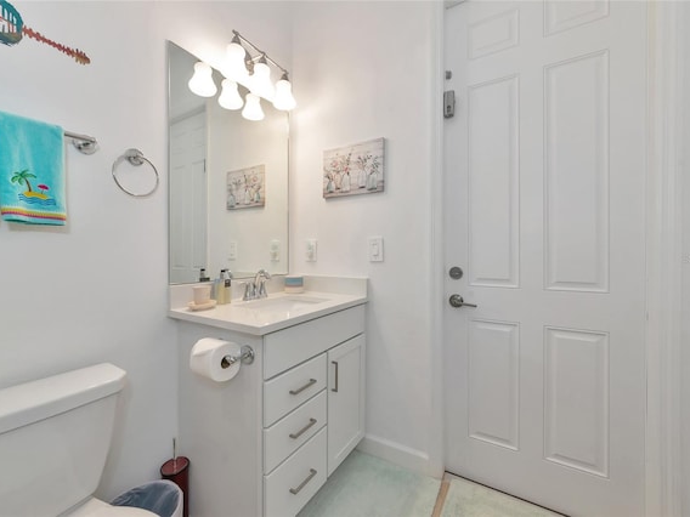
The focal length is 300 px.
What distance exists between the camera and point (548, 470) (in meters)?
1.30

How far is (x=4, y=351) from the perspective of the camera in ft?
2.78

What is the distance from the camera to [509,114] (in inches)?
53.3

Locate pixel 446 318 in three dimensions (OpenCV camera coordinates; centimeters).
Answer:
(50, 30, 150)

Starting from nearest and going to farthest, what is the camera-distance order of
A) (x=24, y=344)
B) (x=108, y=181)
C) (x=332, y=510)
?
1. (x=24, y=344)
2. (x=108, y=181)
3. (x=332, y=510)

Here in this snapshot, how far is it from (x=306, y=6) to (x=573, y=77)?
1.54 metres

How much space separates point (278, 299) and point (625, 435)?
5.12ft

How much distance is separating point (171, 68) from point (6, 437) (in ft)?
4.42

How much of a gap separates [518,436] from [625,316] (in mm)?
673

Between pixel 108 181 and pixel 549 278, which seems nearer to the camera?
pixel 108 181

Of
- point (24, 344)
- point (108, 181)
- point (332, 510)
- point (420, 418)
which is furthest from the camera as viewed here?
point (420, 418)

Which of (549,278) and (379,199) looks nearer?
(549,278)

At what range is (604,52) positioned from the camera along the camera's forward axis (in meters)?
1.19

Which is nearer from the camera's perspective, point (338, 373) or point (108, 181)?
point (108, 181)

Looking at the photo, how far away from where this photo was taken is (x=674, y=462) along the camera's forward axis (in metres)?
1.09

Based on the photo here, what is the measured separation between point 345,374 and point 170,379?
0.77 m

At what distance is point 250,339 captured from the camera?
101 cm

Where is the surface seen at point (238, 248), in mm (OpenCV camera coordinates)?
(-565, -54, 1571)

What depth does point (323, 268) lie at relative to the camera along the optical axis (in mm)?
1755

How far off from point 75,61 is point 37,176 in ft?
1.42

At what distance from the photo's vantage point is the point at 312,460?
1.22 meters

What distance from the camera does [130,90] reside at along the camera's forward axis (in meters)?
1.12

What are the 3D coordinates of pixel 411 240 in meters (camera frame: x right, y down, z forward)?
(0.33, -0.09, 1.51)
